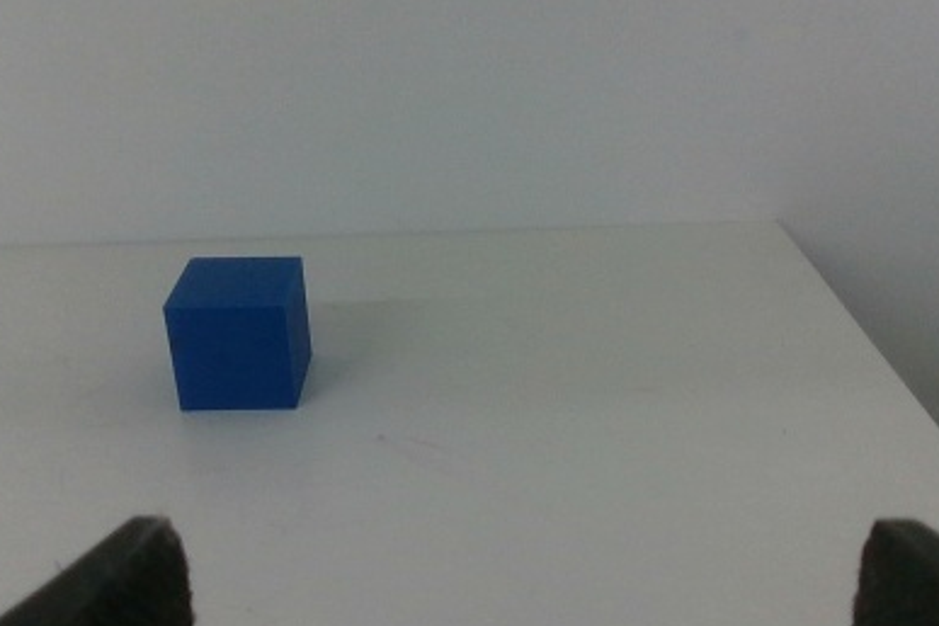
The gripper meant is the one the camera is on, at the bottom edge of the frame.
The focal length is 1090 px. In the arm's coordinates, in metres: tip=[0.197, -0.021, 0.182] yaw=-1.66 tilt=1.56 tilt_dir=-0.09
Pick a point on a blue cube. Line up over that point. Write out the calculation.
Blue cube: pixel (238, 336)
Where the gripper would land: below the picture
Offset right in the picture: about -0.107 m
Offset up in the picture: about 0.323 m
Picture right, in the arm's axes = (cos(yaw), sin(yaw)) = (cos(-1.66), sin(-1.66)) = (-0.089, -0.996)
Picture up, in the arm's axes = (-sin(yaw), cos(yaw)) = (0.996, -0.089)
Move = offset right * picture right + offset up * picture up = -0.107 * (-0.089, -0.996) + 0.323 * (0.996, -0.089) = (0.331, 0.078) m
Target = tip + move = (0.197, -0.021) + (0.331, 0.078) = (0.528, 0.057) m
Distance to move = sqrt(0.331^2 + 0.078^2) = 0.340 m
Lined up before the move (within 0.02 m)? 0.340 >= 0.02, so no
